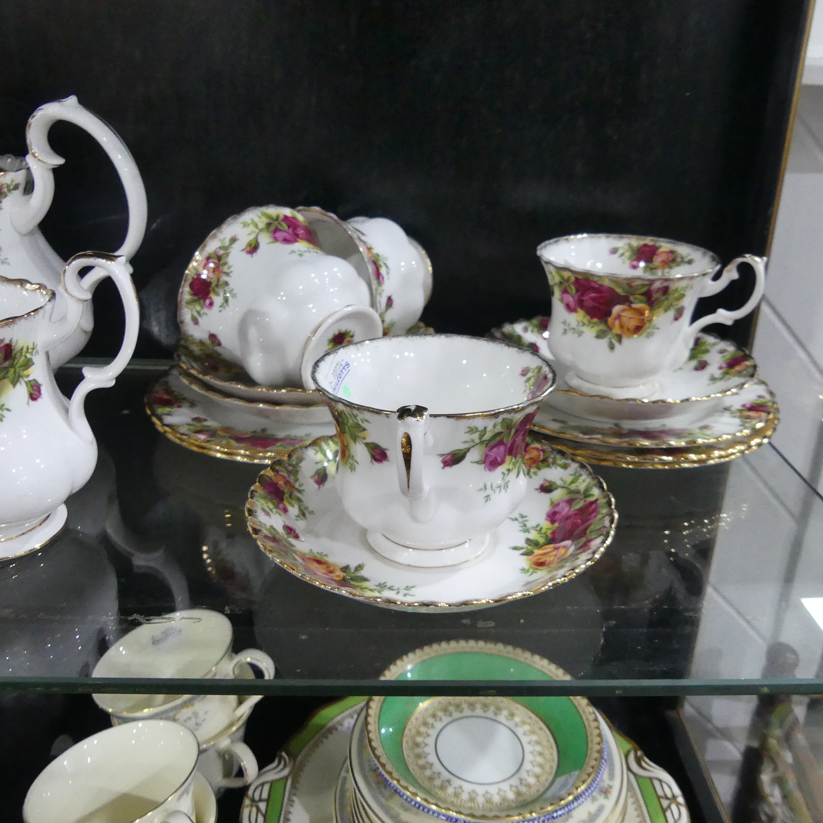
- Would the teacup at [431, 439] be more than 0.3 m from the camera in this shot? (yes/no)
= Yes.
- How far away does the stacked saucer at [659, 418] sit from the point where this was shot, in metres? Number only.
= 0.603
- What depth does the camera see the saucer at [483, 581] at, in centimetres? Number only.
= 48.9
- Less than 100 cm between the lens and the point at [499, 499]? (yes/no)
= Yes.
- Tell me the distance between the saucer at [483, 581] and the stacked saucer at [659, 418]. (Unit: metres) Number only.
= 0.163
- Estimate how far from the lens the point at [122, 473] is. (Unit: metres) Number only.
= 0.593
